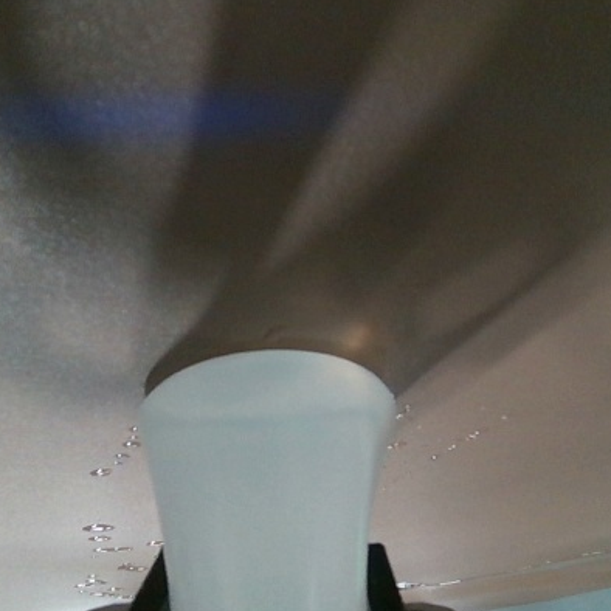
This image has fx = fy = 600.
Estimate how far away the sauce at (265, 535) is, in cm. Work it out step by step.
Actual size ≈ 4.5 cm
Opposite edges: (163, 535), (366, 535)
Size in the image = 366 - 163 = 203 px
Distance from the camera = focal length * actual size / size in the image = 600 * 4.5 / 203 = 13.3 cm
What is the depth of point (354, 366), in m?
0.144
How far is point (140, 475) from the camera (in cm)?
21.4
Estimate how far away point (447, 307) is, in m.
0.132
